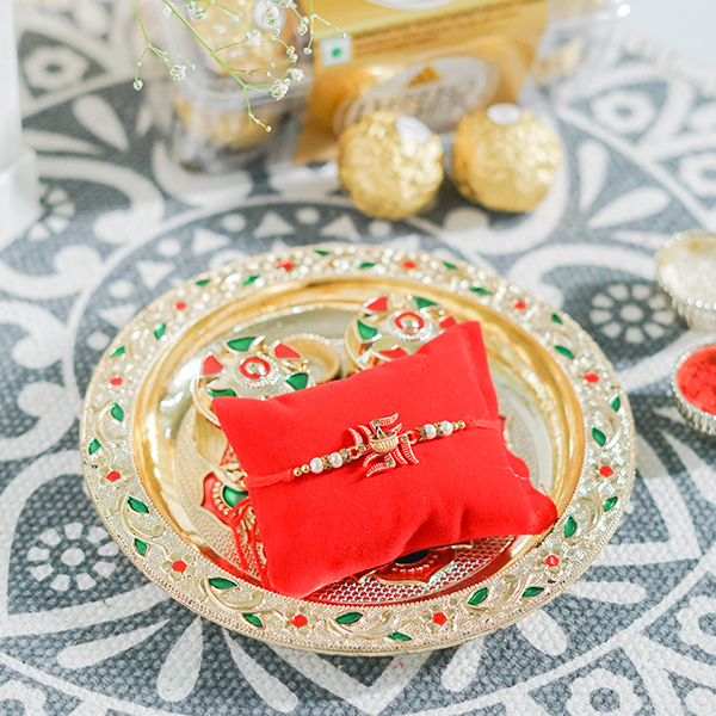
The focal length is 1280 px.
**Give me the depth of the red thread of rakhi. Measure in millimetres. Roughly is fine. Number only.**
301

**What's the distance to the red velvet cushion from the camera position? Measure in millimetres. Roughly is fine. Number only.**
299

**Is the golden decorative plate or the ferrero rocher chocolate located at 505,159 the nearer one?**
golden decorative plate

